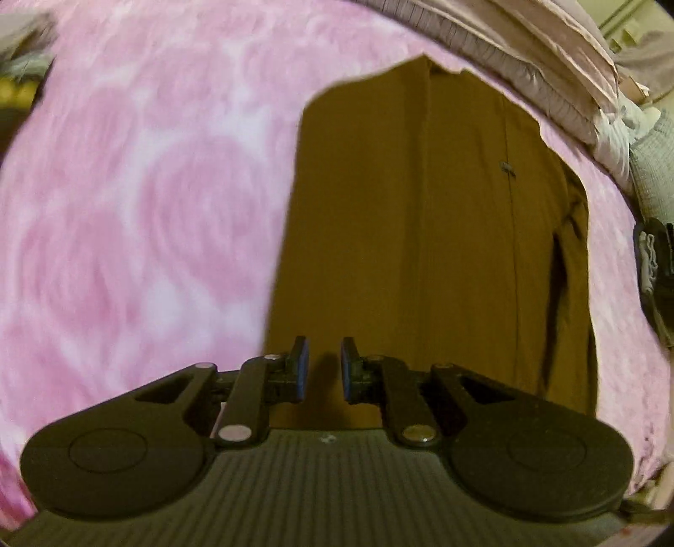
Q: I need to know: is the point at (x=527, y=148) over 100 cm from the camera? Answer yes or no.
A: no
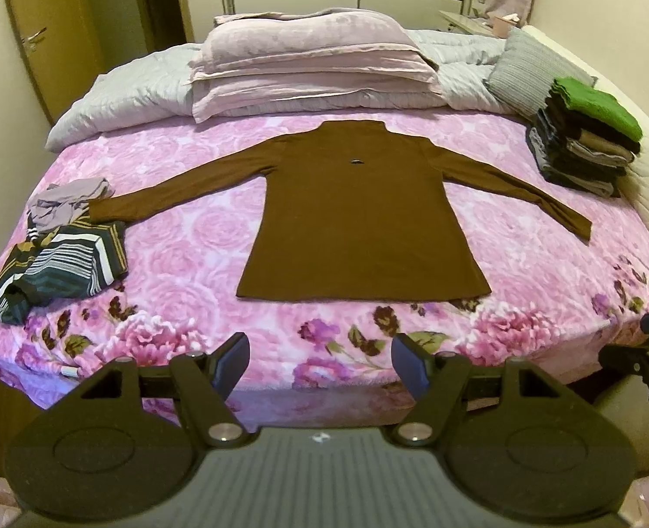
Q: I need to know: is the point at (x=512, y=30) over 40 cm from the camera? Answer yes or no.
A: yes
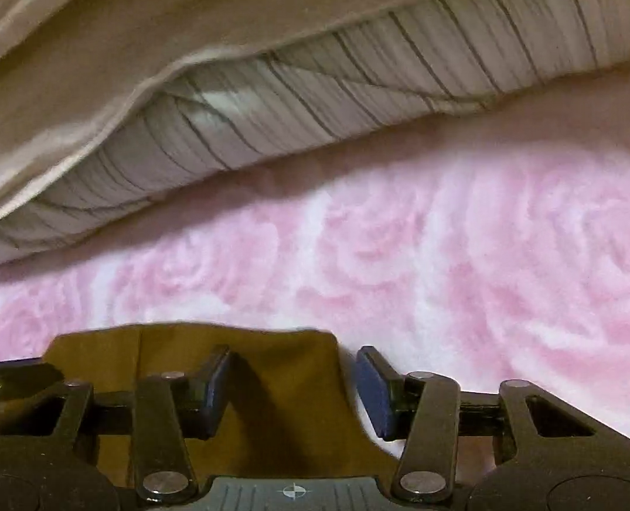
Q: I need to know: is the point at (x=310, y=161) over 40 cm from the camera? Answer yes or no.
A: no
